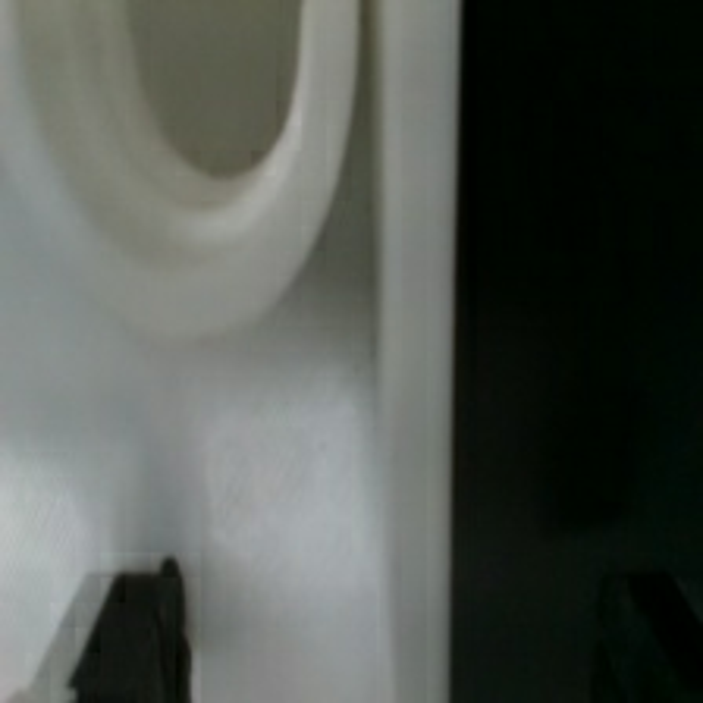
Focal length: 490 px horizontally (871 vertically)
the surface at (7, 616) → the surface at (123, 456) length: 29 mm
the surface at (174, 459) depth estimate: 85 mm
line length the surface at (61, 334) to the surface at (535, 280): 77 mm
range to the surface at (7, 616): 89 mm
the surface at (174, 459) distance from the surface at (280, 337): 22 mm
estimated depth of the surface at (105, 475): 85 mm
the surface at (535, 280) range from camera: 82 mm
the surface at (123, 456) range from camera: 84 mm
